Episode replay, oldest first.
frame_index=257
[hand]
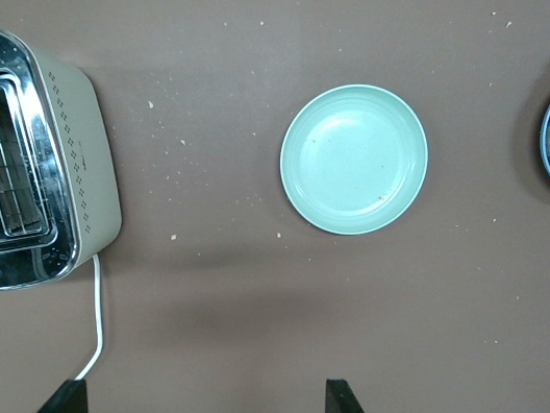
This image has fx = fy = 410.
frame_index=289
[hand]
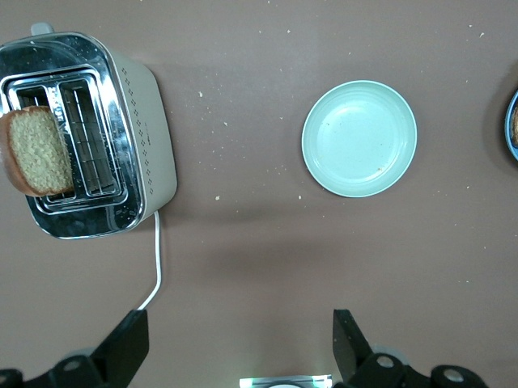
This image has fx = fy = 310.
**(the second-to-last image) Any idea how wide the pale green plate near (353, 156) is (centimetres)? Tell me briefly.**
19.9 centimetres or so.

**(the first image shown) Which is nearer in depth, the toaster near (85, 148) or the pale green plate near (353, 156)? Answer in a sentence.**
The toaster sits closer.

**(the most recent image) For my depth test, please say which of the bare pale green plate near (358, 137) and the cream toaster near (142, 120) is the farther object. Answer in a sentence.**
The bare pale green plate is the more distant one.

